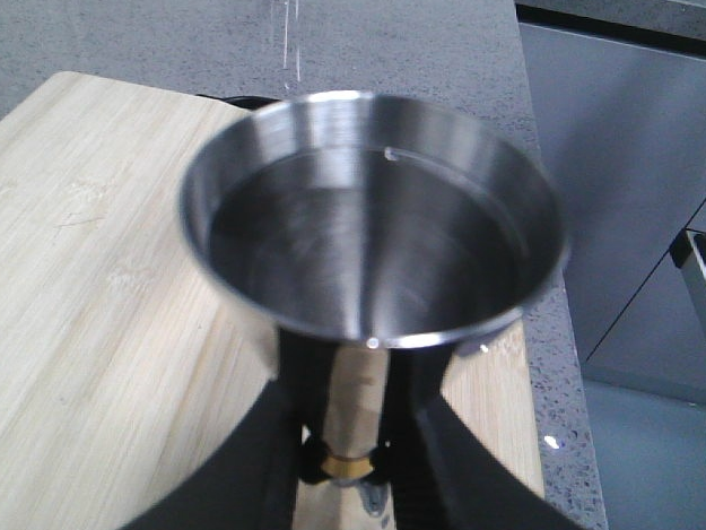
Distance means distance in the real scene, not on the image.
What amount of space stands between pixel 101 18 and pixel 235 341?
339 mm

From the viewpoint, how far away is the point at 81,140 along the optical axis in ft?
0.96

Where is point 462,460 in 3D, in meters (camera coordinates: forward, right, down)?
(0.079, 0.015, 0.027)

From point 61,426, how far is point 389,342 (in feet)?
0.54

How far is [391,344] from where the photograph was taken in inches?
2.49

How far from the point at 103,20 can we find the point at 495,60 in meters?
0.32

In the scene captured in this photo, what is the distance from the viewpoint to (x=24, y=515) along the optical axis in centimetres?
16.7

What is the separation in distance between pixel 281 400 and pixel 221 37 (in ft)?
1.34

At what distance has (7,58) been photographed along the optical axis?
371 mm

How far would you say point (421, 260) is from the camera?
11.0 centimetres

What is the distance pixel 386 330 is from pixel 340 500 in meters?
0.09

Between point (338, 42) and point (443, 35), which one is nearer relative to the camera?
point (338, 42)

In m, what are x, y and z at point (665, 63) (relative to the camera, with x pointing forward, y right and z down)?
(0.693, 0.390, -0.251)

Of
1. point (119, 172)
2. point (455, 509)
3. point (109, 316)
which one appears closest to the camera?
point (455, 509)

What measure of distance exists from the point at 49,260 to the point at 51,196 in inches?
1.68

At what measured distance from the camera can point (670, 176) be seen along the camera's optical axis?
0.78 metres

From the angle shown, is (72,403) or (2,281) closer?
(72,403)

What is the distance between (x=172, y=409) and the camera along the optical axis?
19.6 centimetres

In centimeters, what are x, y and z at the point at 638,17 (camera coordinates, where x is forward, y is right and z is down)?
(69.1, 35.6, -30.9)

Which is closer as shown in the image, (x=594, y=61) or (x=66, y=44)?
(x=66, y=44)

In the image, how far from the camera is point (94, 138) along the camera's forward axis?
0.966ft

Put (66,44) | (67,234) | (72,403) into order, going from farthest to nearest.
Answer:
(66,44), (67,234), (72,403)

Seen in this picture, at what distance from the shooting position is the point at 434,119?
0.334 feet
